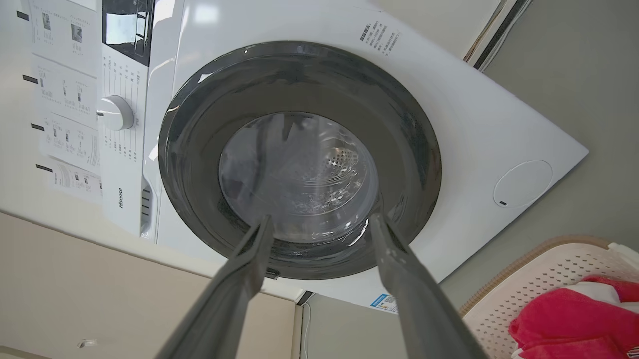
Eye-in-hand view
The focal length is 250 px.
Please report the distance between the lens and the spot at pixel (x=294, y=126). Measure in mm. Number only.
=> 378
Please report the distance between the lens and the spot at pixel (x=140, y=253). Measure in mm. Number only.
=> 1092
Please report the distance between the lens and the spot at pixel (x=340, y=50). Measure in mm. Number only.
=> 290
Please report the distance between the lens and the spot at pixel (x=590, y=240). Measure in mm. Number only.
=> 277
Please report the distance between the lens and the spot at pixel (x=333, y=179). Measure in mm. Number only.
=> 451
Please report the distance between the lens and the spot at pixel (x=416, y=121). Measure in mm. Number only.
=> 313
